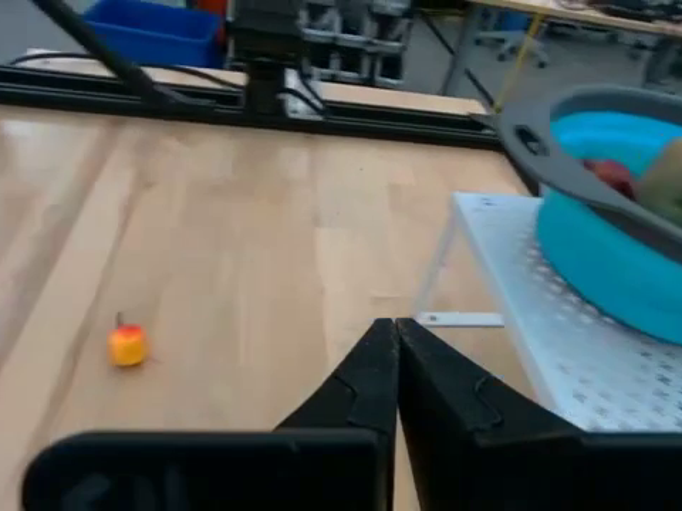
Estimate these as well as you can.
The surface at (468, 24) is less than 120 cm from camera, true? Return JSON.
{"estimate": false}
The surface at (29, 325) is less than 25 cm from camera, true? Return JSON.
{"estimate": false}
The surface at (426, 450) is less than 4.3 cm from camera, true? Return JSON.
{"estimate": false}
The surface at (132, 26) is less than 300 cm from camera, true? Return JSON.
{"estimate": true}
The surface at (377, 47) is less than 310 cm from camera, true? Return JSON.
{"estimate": true}
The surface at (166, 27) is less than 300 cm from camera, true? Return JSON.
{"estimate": true}
